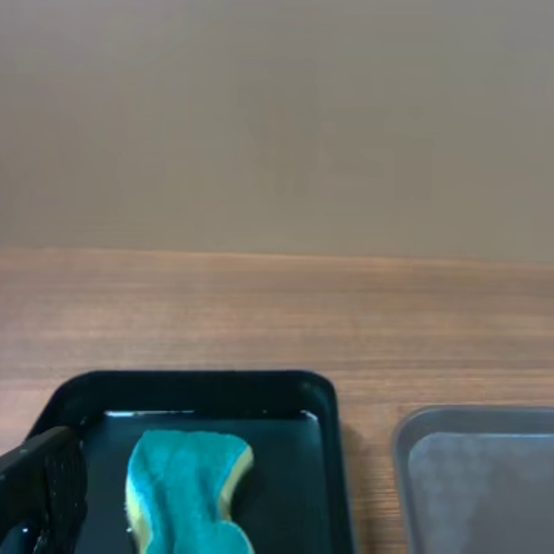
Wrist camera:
Give the horizontal offset in the image from the fingertips to the sponge at x=188, y=467.
A: 8.4 cm left
B: 8.4 cm right
=> A
My hand camera: how far up or down to the sponge at x=188, y=467 from my aim?
A: 15.1 cm down
B: 15.1 cm up
=> A
How far must I push the gripper forward so the fingertips line up with the sponge at x=188, y=467?
A: 23.7 cm
B: 13.8 cm
=> B
